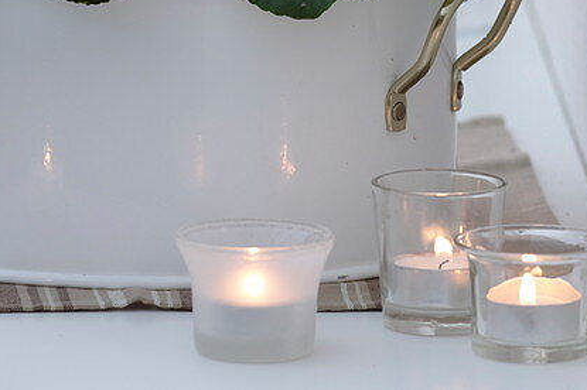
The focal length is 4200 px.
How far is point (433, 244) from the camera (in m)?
1.742
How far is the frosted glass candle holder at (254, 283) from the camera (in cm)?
169.6
